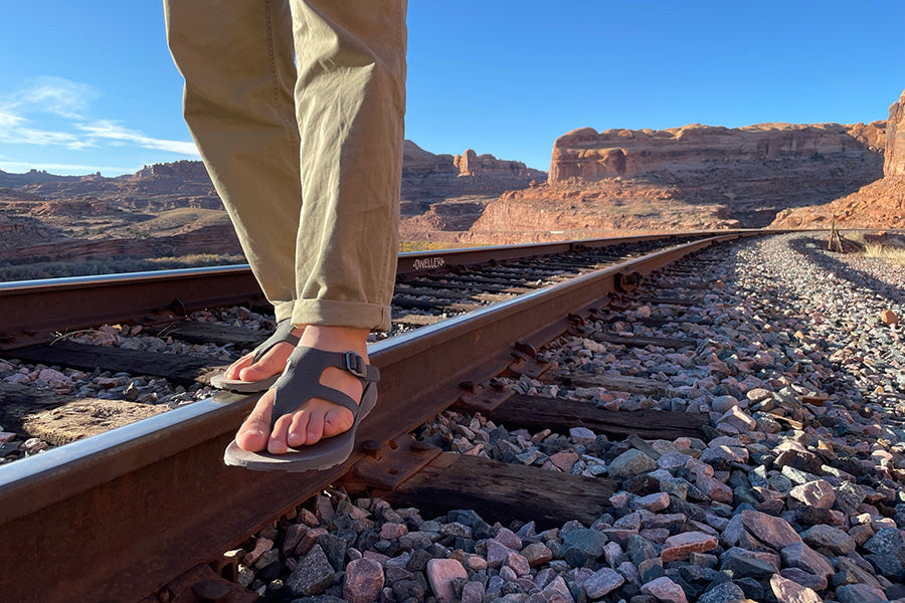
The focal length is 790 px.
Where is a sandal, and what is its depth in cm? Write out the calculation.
Pixel: (306, 390)
Edge pixels: (263, 468), (360, 356)
Span in the image = sqrt((360 - 263)^2 + (468 - 356)^2) = 148 px
Physical span: about 20.5 cm
Depth = focal length * physical span / span in the image = 790 * 20.5 / 148 = 109.4 cm
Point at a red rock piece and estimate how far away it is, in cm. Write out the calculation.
Pixel: (770, 529)
Edge pixels: (741, 514), (799, 542)
Span in the image = sqrt((799 - 741)^2 + (542 - 514)^2) = 64 px
Physical span: about 9.5 cm
Depth = focal length * physical span / span in the image = 790 * 9.5 / 64 = 117.3 cm
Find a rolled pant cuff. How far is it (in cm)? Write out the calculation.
Pixel: (342, 314)
Edge pixels: (278, 317), (389, 318)
Span in the image = sqrt((389 - 278)^2 + (318 - 317)^2) = 111 px
Physical span: about 16.0 cm
Depth = focal length * physical span / span in the image = 790 * 16.0 / 111 = 113.9 cm
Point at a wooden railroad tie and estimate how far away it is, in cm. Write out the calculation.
Pixel: (499, 490)
Edge pixels: (344, 478), (607, 498)
Span in the image = sqrt((607 - 344)^2 + (498 - 478)^2) = 264 px
Physical span: about 43.9 cm
Depth = focal length * physical span / span in the image = 790 * 43.9 / 264 = 131.4 cm
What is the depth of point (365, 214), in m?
1.15
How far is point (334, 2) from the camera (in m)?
1.13
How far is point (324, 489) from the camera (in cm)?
124.8
